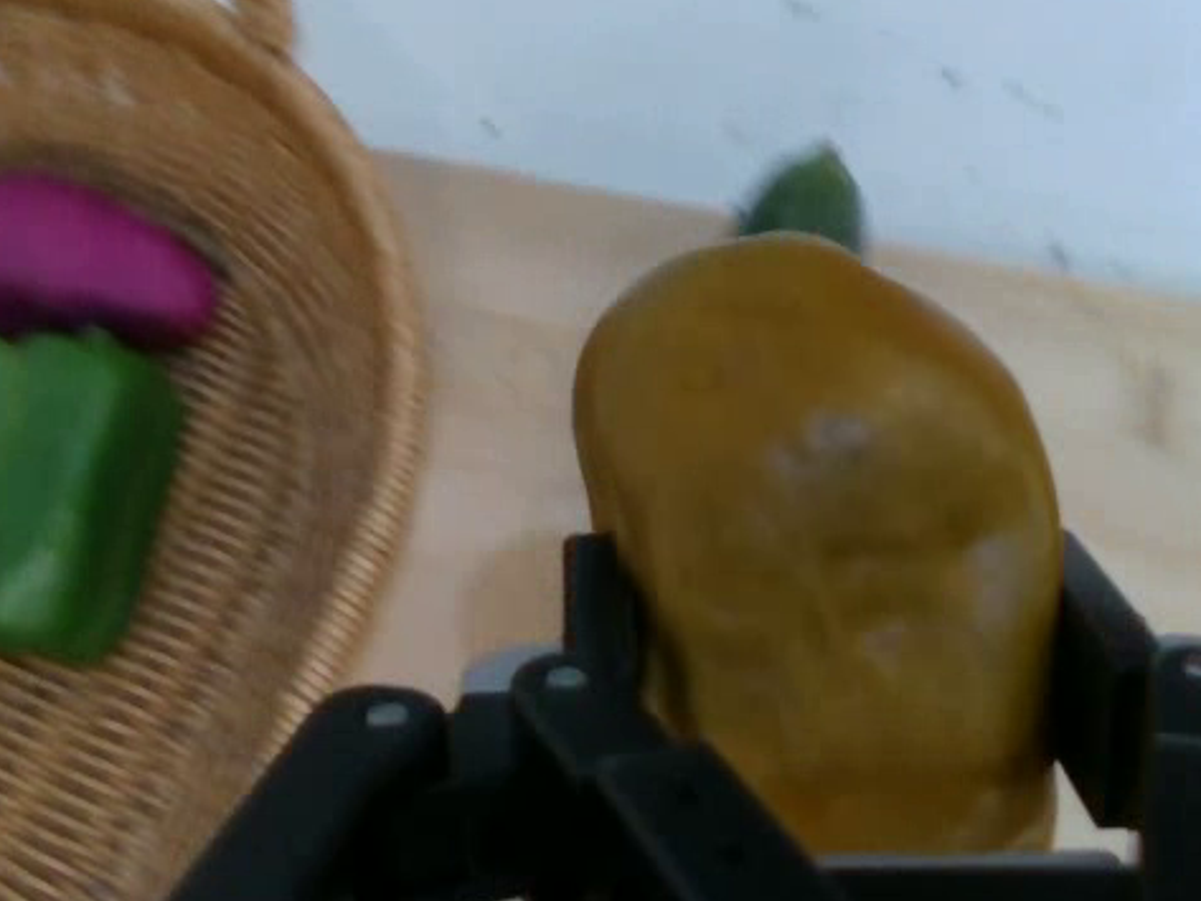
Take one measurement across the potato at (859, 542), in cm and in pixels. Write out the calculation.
True size ≈ 4.7 cm
Edge pixels: (617, 546), (1061, 539)
Size in pixels = √((1061 − 617)² + (546 − 539)²) = 444 px
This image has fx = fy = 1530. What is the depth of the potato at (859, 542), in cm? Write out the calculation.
Distance from the camera = focal length × true size / size in pixels = 1530 × 4.7 / 444 = 16.2 cm
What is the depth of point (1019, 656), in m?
0.160
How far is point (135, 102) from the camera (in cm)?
44.6
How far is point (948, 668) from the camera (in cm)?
15.7
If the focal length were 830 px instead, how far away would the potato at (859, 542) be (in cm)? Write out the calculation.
Distance from the camera = focal length × true size / size in pixels = 830 × 4.7 / 444 = 8.8 cm
